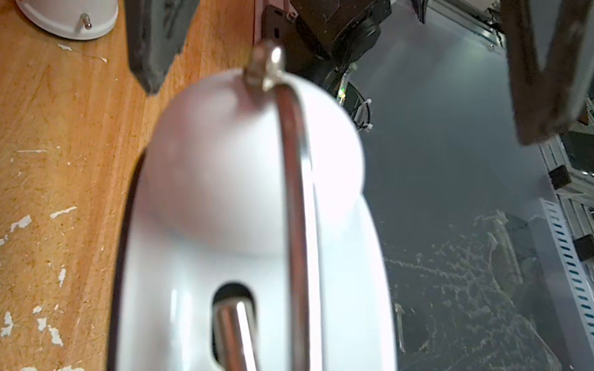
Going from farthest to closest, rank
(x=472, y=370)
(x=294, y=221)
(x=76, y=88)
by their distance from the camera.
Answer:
1. (x=472, y=370)
2. (x=76, y=88)
3. (x=294, y=221)

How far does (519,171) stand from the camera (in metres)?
0.681

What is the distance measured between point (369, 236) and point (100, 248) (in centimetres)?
28.1

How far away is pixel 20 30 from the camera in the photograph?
13.84 inches

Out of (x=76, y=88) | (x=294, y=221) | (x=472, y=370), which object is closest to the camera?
(x=294, y=221)

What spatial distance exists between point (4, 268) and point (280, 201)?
0.282 m

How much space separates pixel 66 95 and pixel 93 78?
0.102ft

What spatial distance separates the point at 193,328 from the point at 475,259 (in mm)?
516

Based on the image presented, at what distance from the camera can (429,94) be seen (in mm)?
651

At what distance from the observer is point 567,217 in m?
0.693

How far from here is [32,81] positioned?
336 mm

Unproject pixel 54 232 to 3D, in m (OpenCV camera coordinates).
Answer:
(-0.171, 0.031, 0.294)

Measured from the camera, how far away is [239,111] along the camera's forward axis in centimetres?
6.7

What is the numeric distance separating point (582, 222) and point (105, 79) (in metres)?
0.686

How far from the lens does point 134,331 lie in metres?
0.064

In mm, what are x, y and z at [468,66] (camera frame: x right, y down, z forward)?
(268, -178, 754)

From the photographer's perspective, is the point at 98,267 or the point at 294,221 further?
the point at 98,267

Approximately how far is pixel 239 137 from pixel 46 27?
37.4cm

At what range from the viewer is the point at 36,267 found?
27.8 cm

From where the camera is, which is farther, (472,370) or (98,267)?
(472,370)

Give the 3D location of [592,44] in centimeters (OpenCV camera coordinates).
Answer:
(5.6, -2.5, 9.4)

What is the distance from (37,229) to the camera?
28.9cm
